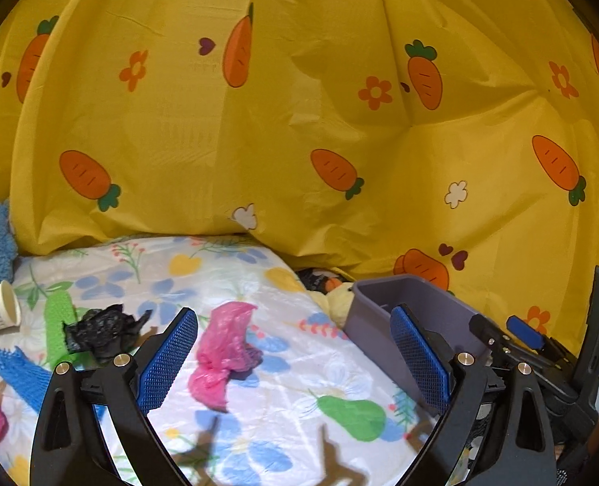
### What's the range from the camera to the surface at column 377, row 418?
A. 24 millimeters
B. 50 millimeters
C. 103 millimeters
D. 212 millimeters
D

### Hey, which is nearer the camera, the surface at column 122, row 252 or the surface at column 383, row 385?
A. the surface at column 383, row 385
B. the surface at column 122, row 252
A

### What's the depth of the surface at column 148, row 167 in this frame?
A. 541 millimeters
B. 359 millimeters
B

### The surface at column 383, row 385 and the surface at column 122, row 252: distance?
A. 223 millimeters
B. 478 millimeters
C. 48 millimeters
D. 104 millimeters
B

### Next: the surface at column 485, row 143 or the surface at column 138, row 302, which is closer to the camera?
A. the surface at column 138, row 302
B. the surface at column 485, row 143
A

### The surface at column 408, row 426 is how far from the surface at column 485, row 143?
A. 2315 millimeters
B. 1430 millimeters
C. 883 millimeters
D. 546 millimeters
D

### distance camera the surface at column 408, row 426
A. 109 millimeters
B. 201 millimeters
B

